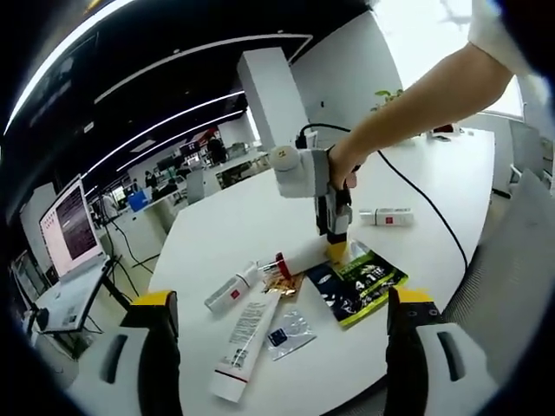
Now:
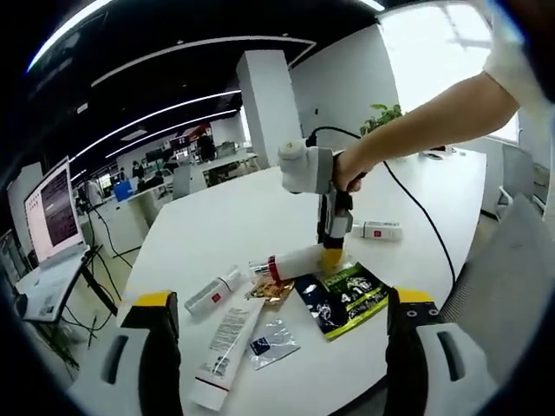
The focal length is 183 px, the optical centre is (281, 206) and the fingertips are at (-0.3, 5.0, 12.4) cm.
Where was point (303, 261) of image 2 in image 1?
[311, 255]
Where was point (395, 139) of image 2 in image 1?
[386, 125]
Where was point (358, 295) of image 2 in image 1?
[372, 282]
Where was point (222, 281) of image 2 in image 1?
[240, 277]
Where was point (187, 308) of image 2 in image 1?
[207, 306]
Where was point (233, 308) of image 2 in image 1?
[251, 302]
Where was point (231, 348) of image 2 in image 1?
[249, 341]
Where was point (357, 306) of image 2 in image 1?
[371, 292]
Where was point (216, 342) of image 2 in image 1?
[235, 336]
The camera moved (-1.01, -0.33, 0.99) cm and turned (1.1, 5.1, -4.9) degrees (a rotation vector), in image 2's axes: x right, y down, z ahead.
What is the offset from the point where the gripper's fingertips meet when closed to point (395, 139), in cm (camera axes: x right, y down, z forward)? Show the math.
Match in image 1: (386, 125)
Lens distortion: too large to triangulate
Estimated depth: about 20.4 cm
Right of the camera: about 15.7 cm
Down from the camera: about -9.4 cm
Offset = (right, down, depth) - fingertips = (15.7, -9.4, 20.4) - (-0.3, 5.0, 12.4) = (16.0, -14.4, 8.0) cm
If I closed now, would that point be between the fingertips? no
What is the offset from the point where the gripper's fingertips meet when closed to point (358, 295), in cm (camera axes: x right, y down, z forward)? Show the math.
Match in image 1: (372, 282)
Lens distortion: large, but it has little effect on this depth
Corrected for the turn = (372, 282) rotated by (-1.1, -5.1, 4.9) degrees = (347, 290)
Shift in x = 347 - 358 = -11 px
Pixels from centre = 347 - 281 = 66 px
Depth = (focal length * move right - pixels from centre * move ahead) / shift = (183 * (-1.01) - 66 * 0.99) / (-11) = (-184.83 - 65.34) / (-11) = -250.17 / (-11) = 22.7 cm
Right of the camera: about 11.2 cm
Down from the camera: about 13.0 cm
Offset = (right, down, depth) - fingertips = (11.2, 13.0, 22.7) - (-0.3, 5.0, 12.4) = (11.5, 8.0, 10.3) cm
If I closed now, would that point be between the fingertips? no
